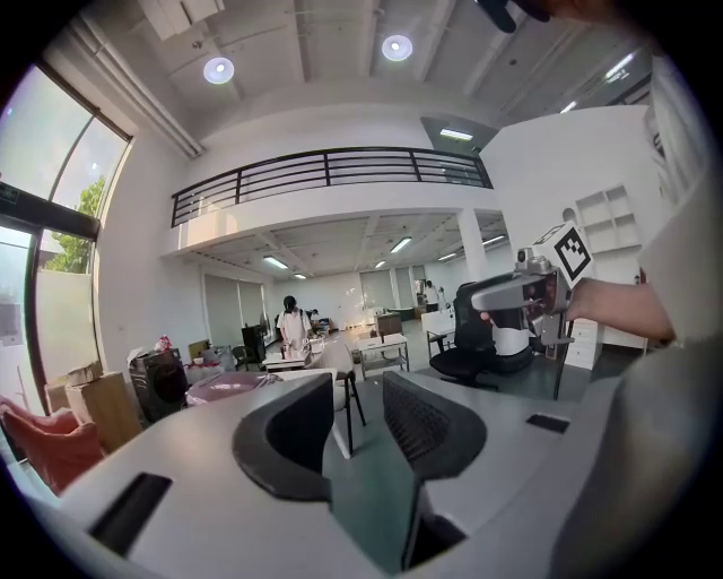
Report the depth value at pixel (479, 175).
263.1 cm
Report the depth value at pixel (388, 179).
251.0 cm
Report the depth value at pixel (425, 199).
234.9 cm
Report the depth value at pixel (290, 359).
216.5 cm
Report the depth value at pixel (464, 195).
241.3 cm
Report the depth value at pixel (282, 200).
217.1 cm
